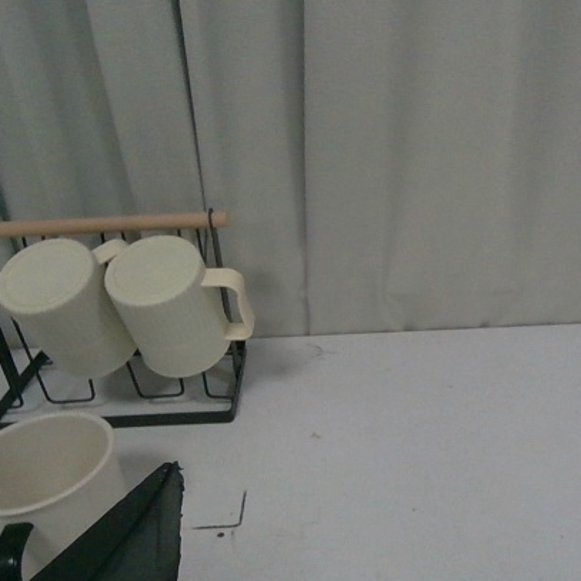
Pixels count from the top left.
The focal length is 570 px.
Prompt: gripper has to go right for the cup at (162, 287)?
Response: no

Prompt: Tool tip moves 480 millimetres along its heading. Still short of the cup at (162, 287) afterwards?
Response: no

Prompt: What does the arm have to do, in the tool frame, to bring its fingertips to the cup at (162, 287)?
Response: left 146 millimetres, down 111 millimetres, forward 311 millimetres

